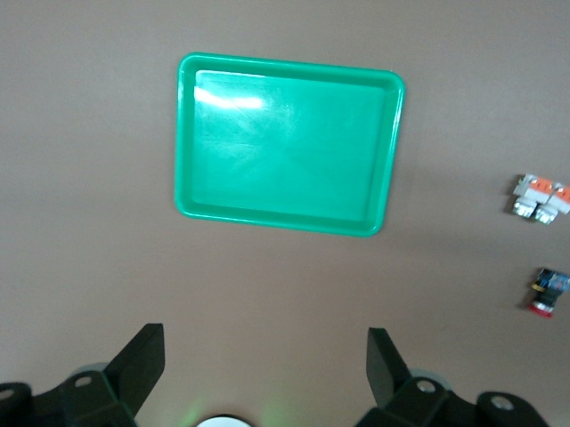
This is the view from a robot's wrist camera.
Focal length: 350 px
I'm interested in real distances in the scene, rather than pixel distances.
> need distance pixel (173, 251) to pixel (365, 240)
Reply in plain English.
The distance from pixel (173, 251) to pixel (365, 240) is 33.6 cm.
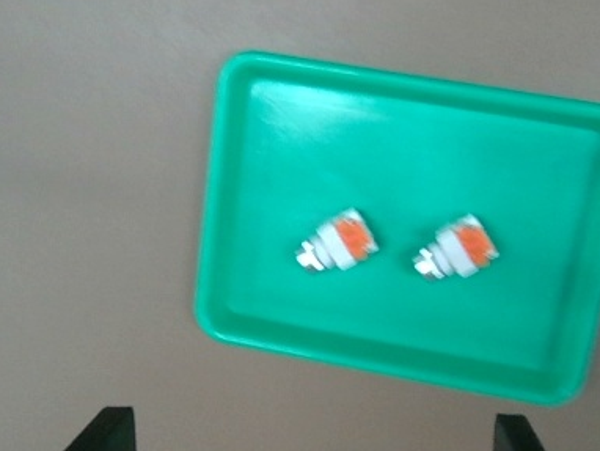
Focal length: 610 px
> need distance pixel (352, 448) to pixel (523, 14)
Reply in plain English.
The distance from pixel (352, 448) to pixel (523, 14) is 41.2 cm.
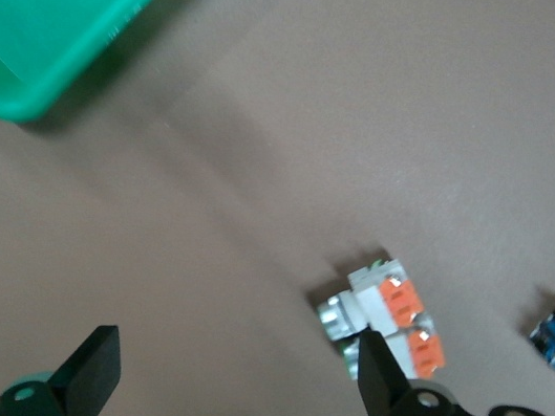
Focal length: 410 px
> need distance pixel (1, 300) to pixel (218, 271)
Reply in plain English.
The distance from pixel (1, 300) to pixel (218, 271) is 16.1 cm.
